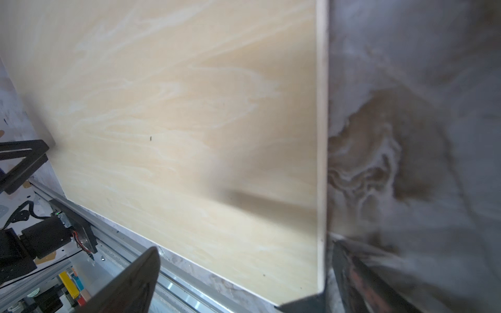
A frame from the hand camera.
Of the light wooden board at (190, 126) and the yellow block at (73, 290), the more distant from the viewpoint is the yellow block.
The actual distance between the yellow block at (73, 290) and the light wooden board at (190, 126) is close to 97.1 centimeters.
